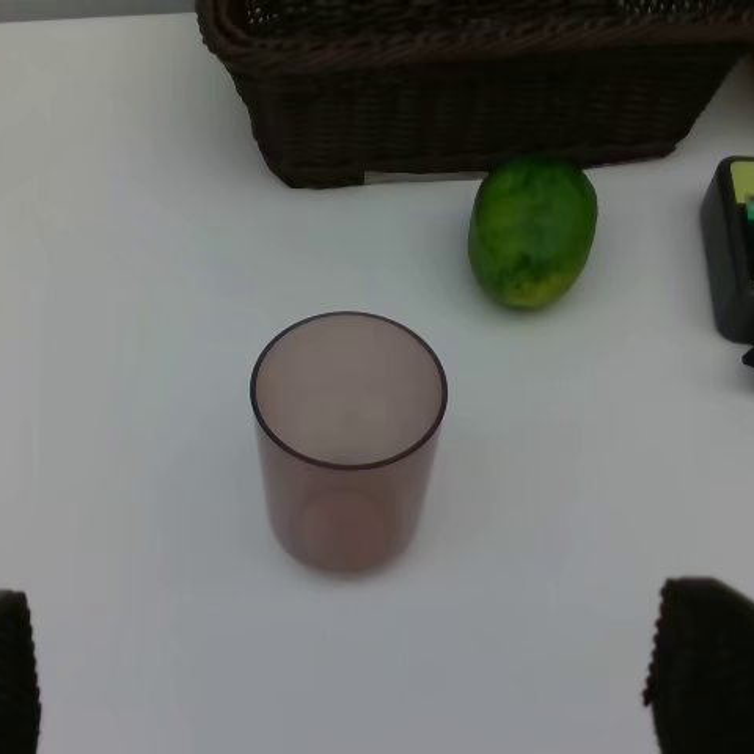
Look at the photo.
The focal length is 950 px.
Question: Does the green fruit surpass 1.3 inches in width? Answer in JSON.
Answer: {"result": true}

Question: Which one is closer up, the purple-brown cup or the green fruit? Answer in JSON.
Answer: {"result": "purple-brown cup"}

